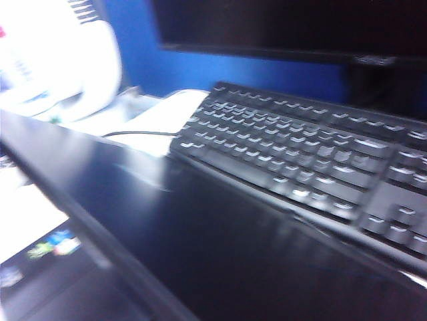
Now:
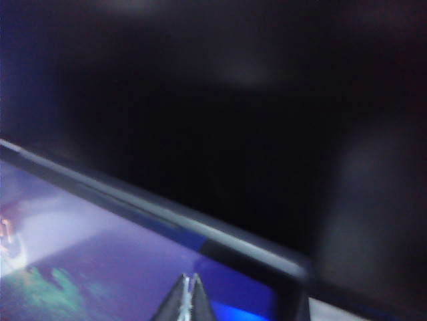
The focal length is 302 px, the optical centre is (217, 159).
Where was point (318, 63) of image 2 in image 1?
out of view
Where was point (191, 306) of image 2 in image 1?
moved
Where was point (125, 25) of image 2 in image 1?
out of view
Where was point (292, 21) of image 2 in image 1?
out of view
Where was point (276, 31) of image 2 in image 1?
out of view
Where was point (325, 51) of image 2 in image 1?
out of view
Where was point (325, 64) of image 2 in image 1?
out of view
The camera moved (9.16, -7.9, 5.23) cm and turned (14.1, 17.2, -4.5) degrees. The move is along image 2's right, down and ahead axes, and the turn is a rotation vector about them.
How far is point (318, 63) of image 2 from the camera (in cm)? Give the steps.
In image 1: out of view, so can't triangulate
Estimated depth ≈ 17.7 cm
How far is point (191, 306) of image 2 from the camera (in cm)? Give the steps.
In image 1: it moved, so can't triangulate
Estimated depth ≈ 7.9 cm
